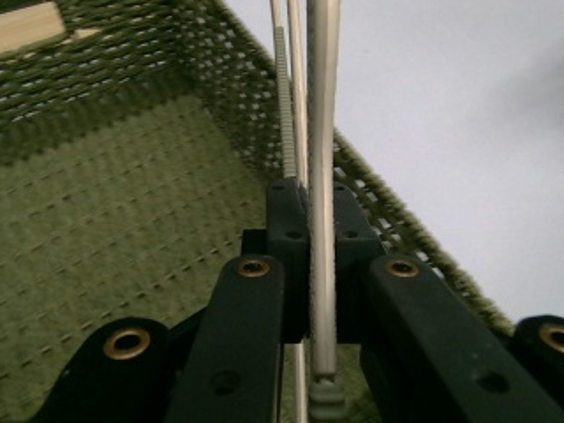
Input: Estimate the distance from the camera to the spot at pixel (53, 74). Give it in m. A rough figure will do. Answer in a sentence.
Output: The spot at pixel (53, 74) appears at a camera distance of 0.30 meters.
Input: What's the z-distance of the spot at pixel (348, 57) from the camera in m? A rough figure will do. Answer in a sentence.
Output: The camera is separated from the spot at pixel (348, 57) by 0.42 meters.
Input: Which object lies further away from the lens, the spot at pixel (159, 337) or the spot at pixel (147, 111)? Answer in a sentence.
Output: Of the spot at pixel (159, 337) and the spot at pixel (147, 111), the more distant from the viewpoint is the spot at pixel (147, 111).
